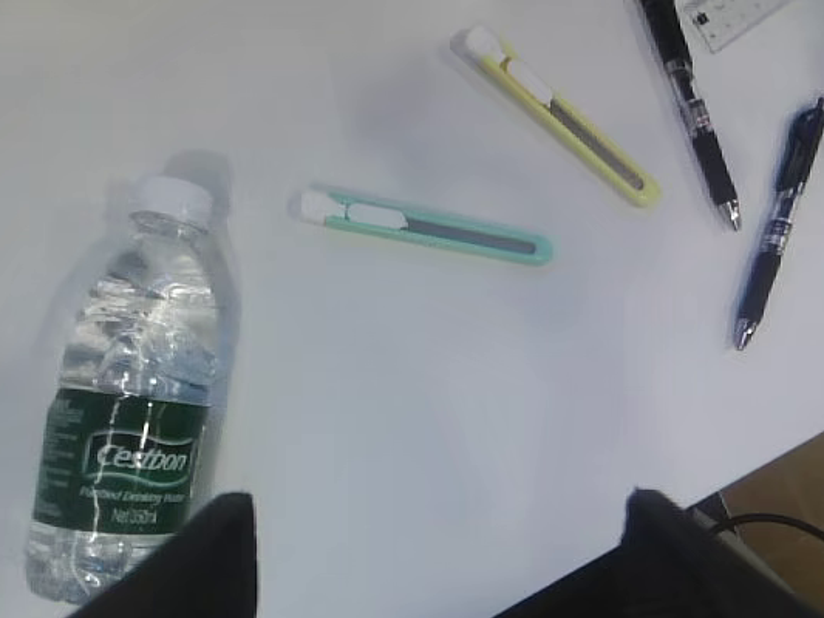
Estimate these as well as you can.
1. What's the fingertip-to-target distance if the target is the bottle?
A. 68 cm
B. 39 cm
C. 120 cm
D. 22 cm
D. 22 cm
